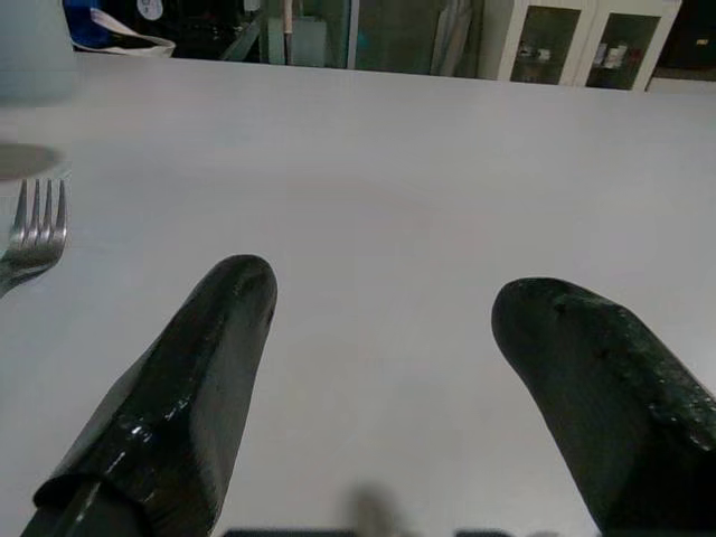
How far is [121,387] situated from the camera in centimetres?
6.1

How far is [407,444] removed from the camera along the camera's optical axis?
14.3 cm

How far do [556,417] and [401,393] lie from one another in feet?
0.26

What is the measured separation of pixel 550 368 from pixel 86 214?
257 mm

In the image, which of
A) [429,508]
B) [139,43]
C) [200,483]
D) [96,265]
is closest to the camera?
[200,483]

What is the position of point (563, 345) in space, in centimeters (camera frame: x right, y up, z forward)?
(3.5, -1.4, 7.9)

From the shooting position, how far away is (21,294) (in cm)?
19.3

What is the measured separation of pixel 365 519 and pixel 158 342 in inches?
3.48

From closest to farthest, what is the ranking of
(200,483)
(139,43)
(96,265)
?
1. (200,483)
2. (96,265)
3. (139,43)

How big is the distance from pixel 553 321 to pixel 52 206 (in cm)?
25.3

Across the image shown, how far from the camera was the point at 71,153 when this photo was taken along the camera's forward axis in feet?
1.07

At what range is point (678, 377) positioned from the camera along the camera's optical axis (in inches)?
2.47

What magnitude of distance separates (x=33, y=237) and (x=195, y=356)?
19.8cm

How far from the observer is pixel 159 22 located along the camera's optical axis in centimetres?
84.5

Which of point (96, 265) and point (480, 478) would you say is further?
point (96, 265)

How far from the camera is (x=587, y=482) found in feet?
0.24

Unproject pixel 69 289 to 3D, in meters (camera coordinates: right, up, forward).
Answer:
(-0.127, -0.011, 0.198)

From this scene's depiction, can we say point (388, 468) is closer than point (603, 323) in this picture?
No

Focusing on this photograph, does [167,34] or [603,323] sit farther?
[167,34]

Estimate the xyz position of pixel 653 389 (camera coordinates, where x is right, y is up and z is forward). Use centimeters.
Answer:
(4.0, -1.7, 6.2)

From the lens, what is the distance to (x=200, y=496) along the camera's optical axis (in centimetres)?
6.4

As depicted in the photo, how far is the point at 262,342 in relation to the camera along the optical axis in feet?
0.32
